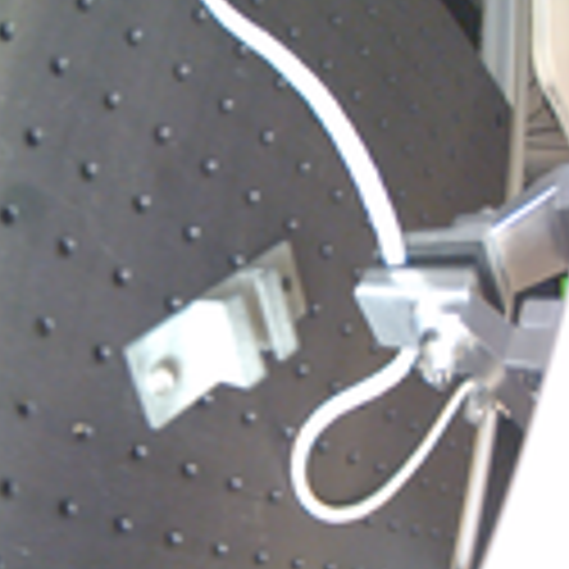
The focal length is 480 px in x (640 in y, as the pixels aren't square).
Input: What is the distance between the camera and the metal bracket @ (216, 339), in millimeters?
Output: 197 mm
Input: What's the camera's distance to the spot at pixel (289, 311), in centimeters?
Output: 23.6 cm
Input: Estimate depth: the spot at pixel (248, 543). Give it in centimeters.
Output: 22.2 cm
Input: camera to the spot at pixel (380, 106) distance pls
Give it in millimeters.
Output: 284 mm
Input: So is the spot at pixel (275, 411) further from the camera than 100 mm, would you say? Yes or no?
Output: Yes
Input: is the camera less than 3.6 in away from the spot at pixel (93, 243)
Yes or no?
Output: No
